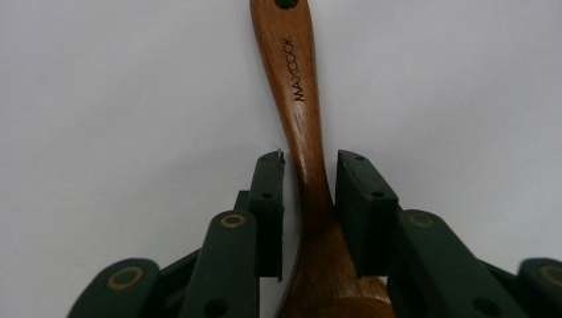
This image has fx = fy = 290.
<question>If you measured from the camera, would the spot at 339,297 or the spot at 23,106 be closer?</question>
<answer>spot at 339,297</answer>
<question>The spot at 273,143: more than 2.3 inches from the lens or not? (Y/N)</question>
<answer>Y</answer>
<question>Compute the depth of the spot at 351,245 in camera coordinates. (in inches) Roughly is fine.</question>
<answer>3</answer>
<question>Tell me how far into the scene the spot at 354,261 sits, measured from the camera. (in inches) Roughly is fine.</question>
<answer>3</answer>
